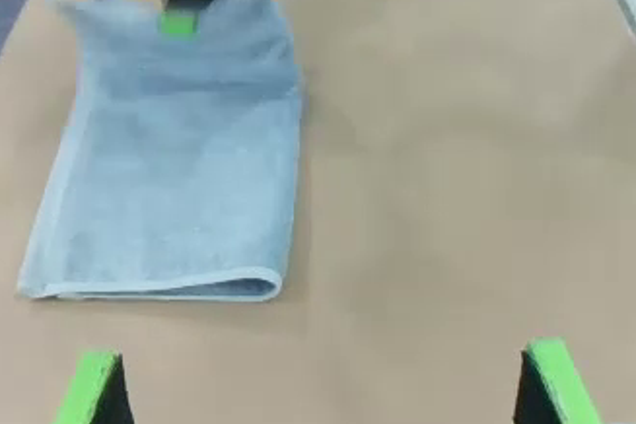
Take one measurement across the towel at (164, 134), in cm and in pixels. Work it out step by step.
True span ≈ 18.5 cm
Endpoints: (67, 129), (298, 141)
Span in pixels = √((298 − 67)² + (141 − 129)²) = 231 px
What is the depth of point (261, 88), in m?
0.559
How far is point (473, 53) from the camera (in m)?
0.609
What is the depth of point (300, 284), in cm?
45.5
